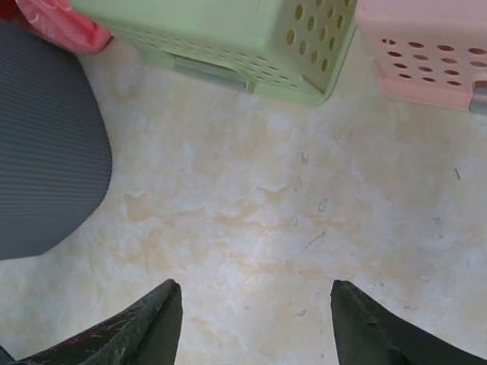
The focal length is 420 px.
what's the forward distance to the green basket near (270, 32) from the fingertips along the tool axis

about 15.2cm

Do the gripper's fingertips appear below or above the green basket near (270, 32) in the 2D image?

below

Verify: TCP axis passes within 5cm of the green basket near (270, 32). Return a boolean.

true

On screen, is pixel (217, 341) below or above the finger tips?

below

